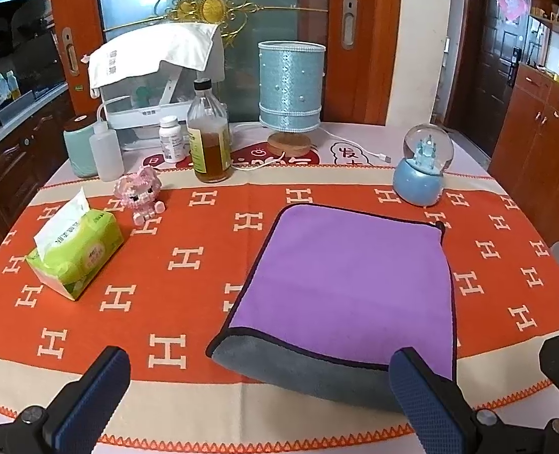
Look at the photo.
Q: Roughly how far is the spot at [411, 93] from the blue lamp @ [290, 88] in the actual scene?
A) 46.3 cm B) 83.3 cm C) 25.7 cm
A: A)
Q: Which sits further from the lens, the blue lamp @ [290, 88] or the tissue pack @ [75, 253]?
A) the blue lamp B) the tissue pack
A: A)
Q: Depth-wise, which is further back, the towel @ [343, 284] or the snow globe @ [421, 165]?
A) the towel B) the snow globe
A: B)
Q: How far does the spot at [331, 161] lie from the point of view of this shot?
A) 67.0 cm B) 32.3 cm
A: A)
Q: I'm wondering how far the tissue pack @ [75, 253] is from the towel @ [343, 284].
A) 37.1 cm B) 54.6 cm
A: A)
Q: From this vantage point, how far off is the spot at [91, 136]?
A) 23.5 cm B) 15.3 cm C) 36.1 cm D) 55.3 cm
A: D)
